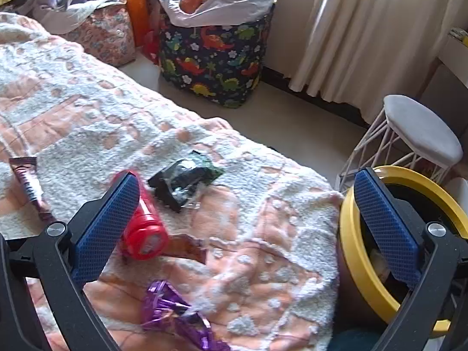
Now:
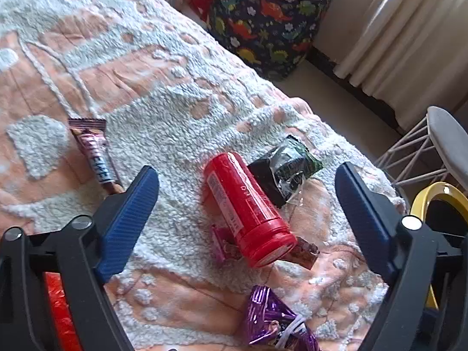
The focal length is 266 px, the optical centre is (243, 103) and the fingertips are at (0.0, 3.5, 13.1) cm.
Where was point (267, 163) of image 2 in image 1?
[161, 175]
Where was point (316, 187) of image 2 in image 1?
[221, 192]
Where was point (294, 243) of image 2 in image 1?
[163, 235]
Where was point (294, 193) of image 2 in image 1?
[191, 199]
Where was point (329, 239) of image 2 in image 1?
[237, 238]
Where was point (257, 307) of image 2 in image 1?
[151, 297]
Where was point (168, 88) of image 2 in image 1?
[84, 127]
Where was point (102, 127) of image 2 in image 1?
[34, 163]
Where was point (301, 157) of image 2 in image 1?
[196, 167]
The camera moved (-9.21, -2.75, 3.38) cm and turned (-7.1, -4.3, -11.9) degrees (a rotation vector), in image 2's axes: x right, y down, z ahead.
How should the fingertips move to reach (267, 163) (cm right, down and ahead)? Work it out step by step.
Same point in image 1: (161, 175)
Lens distortion: too large to triangulate
Depth ≈ 22.5 cm
Right of the camera = (x − centre x) × depth / focal length = (267 − 243) × 22.5 / 266 = 2.0 cm
Down from the camera = (y − centre y) × depth / focal length = (163 − 103) × 22.5 / 266 = 5.1 cm
Offset = (right, down, depth) − fingertips = (2.0, 5.1, 22.5) − (0.0, 3.5, 13.1) = (2.0, 1.6, 9.4) cm
Between the fingers? no
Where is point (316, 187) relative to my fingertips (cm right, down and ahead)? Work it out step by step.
Same point in image 1: (221, 192)
Lens distortion: too large to triangulate
Depth ≈ 25.0 cm
Right of the camera ≈ 7.3 cm
Down from the camera ≈ 8.4 cm
Offset = (right, down, depth) − fingertips = (7.3, 8.4, 25.0) − (0.0, 3.5, 13.1) = (7.3, 4.9, 11.9) cm
Between the fingers? no
